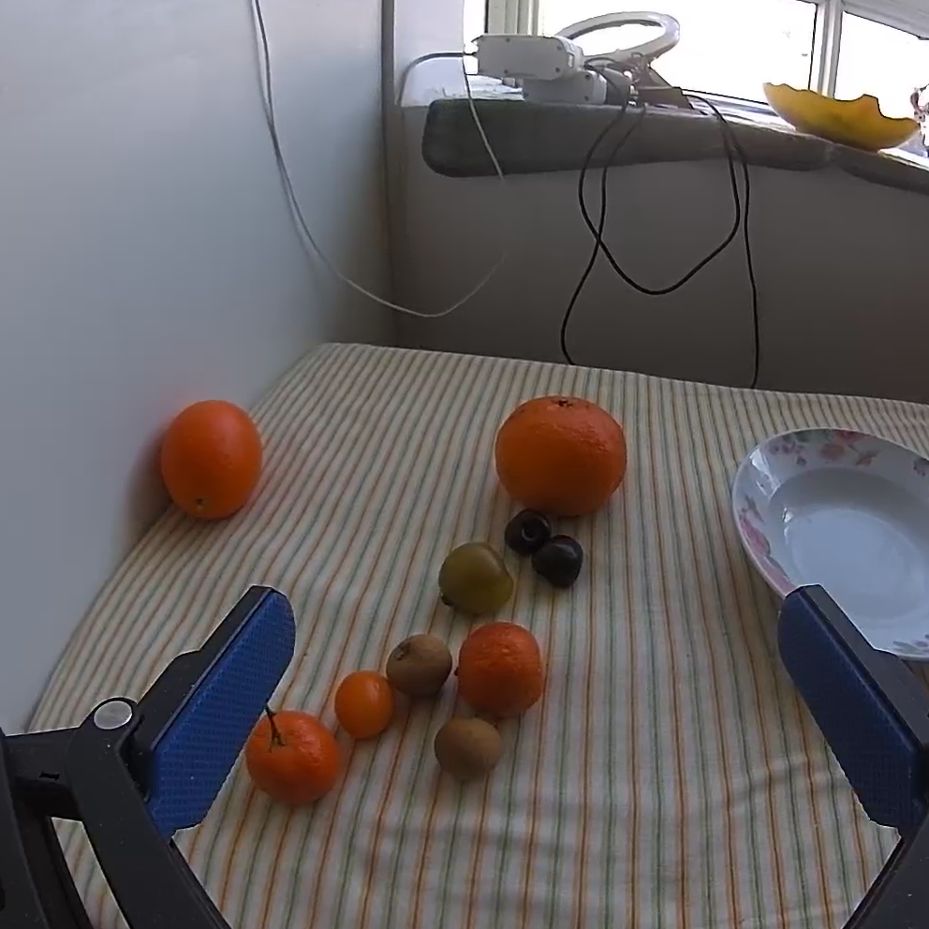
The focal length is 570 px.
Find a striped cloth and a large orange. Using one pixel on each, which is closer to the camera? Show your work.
Striped cloth: at (666, 842), depth: about 16.5 cm
Large orange: at (561, 453), depth: about 29.1 cm
Depths: 16.5 < 29.1
Closer: striped cloth
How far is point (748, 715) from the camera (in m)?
0.21
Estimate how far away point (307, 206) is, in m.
0.43
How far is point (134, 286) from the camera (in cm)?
25.3
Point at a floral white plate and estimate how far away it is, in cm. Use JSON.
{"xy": [853, 512], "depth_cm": 30.8}
